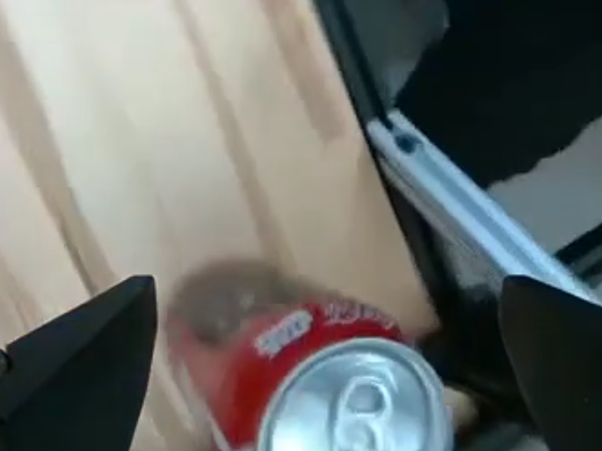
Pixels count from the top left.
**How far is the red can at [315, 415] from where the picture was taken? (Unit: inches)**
roughly 6.7 inches

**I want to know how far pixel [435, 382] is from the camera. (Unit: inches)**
roughly 7.5 inches

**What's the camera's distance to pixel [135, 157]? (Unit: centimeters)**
roughly 26.1 centimeters

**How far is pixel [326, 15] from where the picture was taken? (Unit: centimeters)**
roughly 29.1 centimeters

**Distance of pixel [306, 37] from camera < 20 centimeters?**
no

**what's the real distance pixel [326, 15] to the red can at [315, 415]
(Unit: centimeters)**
roughly 20.0 centimeters

